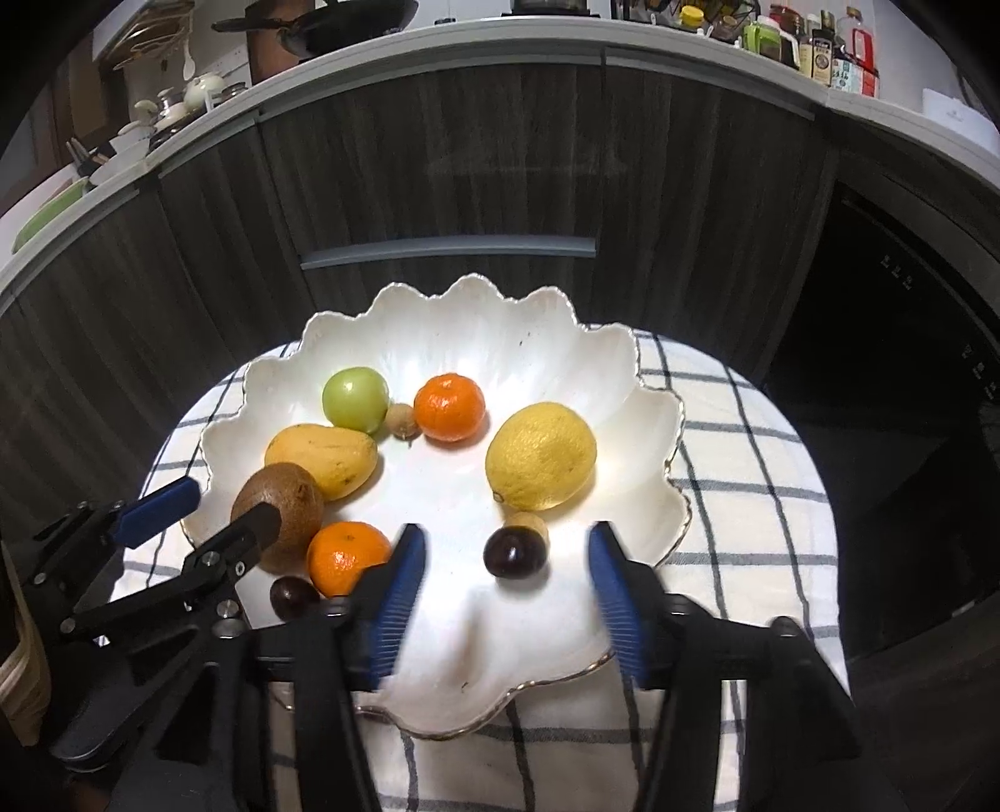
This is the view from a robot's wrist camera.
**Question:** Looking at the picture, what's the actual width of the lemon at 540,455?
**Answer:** Best guess: 6.1cm.

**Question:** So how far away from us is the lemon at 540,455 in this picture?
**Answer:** Depth: 18.8cm.

